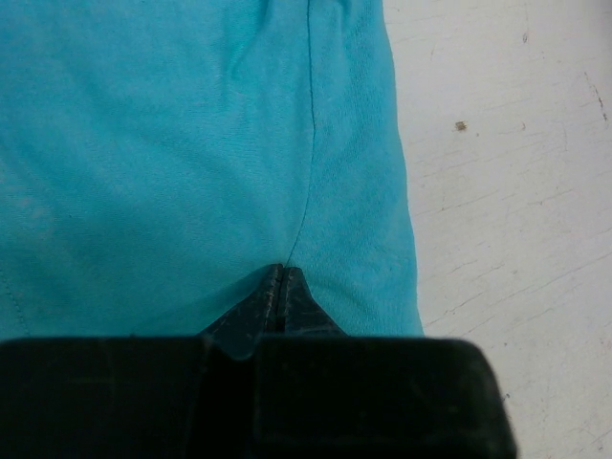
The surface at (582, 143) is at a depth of 8.7 inches.
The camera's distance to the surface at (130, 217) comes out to 5.3 inches.
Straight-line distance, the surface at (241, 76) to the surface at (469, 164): 4.8 inches.
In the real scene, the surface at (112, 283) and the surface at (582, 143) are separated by 10.3 inches, point to point.
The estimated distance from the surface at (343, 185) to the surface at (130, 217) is 3.3 inches.
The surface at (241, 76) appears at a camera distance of 6.0 inches.
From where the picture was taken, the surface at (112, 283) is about 5.2 inches away.
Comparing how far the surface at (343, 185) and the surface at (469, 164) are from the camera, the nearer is the surface at (343, 185).
